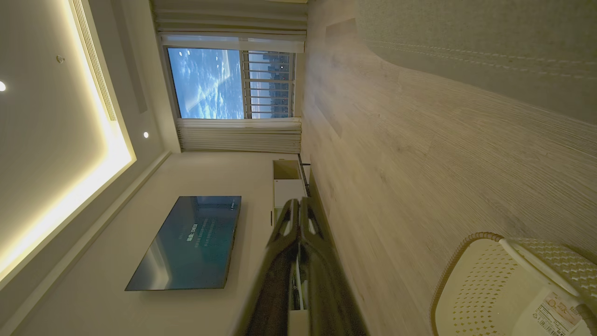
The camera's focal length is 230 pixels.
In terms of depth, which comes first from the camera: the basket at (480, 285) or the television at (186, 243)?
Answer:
the basket
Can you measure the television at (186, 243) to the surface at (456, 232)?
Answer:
approximately 204.0 centimetres
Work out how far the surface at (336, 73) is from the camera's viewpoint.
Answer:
approximately 175.6 centimetres
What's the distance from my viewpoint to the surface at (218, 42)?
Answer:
approximately 345.7 centimetres
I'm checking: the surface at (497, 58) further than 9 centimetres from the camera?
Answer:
yep
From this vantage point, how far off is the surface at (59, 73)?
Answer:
approximately 236.9 centimetres
